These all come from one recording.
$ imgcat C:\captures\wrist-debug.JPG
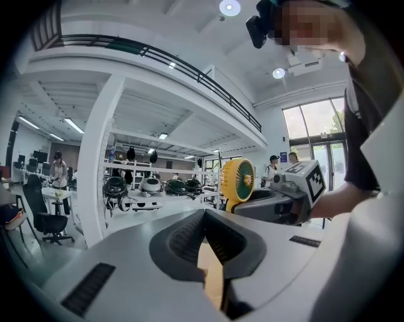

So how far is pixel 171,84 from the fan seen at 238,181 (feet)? approximately 5.9 feet
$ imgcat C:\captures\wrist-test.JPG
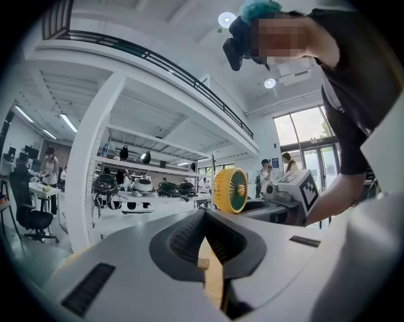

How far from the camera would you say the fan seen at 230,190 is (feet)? approximately 0.5 feet
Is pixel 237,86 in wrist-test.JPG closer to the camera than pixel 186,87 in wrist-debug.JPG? no
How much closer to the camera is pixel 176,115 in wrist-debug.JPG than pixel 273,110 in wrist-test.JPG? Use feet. 4.9 feet
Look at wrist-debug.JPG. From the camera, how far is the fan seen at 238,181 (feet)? approximately 0.5 feet
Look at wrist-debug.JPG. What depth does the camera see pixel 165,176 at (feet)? approximately 16.7 feet
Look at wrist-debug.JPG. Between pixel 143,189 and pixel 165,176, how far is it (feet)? approximately 13.4 feet
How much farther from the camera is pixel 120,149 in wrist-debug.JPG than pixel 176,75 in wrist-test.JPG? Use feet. 8.9 feet
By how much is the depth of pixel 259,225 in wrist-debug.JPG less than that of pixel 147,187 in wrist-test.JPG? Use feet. 3.7 feet
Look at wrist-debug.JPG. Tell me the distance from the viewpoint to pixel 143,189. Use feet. approximately 4.0 feet
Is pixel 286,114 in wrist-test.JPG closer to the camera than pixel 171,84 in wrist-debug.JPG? no
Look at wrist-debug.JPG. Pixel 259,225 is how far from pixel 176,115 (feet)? approximately 8.7 feet
